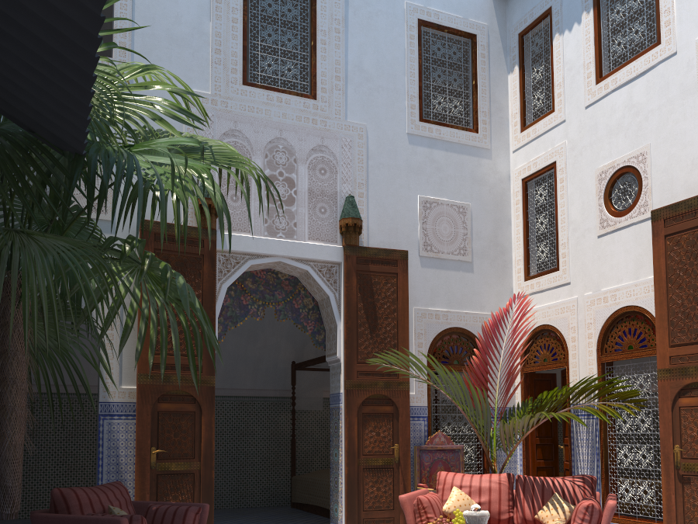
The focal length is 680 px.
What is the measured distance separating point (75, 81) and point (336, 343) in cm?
353

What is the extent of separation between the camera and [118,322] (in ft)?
16.3

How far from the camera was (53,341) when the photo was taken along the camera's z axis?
15.0ft

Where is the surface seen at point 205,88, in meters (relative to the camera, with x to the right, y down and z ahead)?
(-1.13, -1.34, 5.68)

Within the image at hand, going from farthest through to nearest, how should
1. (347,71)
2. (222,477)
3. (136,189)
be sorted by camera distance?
1. (222,477)
2. (347,71)
3. (136,189)

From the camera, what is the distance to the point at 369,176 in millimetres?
6119

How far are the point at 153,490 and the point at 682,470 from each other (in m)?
3.66

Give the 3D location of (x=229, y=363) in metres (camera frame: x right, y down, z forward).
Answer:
(-1.42, 1.20, 8.01)

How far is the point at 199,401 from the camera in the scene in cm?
497

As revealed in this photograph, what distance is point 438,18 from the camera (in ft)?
22.3

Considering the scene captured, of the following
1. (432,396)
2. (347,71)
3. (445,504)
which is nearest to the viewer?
(445,504)

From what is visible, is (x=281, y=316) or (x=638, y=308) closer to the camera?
(x=638, y=308)

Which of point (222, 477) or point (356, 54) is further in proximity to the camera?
point (222, 477)

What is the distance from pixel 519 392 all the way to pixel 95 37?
16.4ft

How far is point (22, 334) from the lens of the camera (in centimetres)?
358

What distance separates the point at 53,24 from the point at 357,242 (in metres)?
3.79

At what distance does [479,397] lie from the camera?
4874mm

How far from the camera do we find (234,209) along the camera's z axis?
18.2 ft

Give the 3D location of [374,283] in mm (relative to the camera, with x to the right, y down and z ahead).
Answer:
(212, 186, 5790)

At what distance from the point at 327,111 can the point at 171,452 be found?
313 cm

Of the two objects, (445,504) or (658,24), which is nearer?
(445,504)

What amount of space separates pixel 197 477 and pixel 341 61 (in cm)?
372

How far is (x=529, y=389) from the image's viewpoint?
20.2 ft
